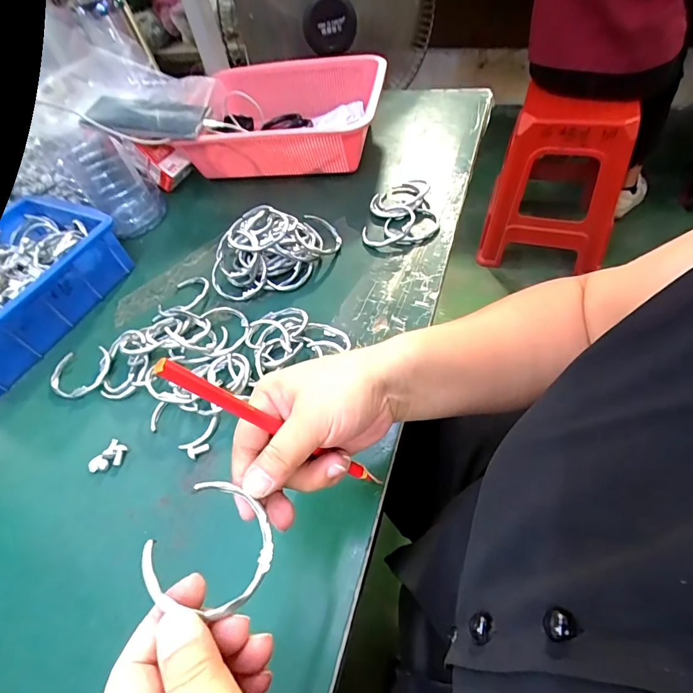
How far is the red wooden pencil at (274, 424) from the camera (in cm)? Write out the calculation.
Opposite edges: (156, 364), (380, 480)
True span across the line of sight ≈ 14.8 cm
Span in the image = √((380 - 156)² + (480 - 364)²) = 252 px
Focal length ≈ 410 px
Depth = focal length × true span / span in the image = 410 × 14.8 / 252 = 24.1 cm
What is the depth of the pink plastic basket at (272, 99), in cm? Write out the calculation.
Opposite edges: (174, 142), (368, 133)
True span across the line of sight ≈ 28.8 cm
Span in the image = √((368 - 174)² + (142 - 133)²) = 194 px
Depth = focal length × true span / span in the image = 410 × 28.8 / 194 = 60.9 cm
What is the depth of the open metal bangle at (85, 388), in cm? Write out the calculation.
Opposite edges: (52, 390), (110, 354)
True span across the line of sight ≈ 7.2 cm
Span in the image = √((110 - 52)² + (390 - 354)²) = 68 px
Depth = focal length × true span / span in the image = 410 × 7.2 / 68 = 43.4 cm
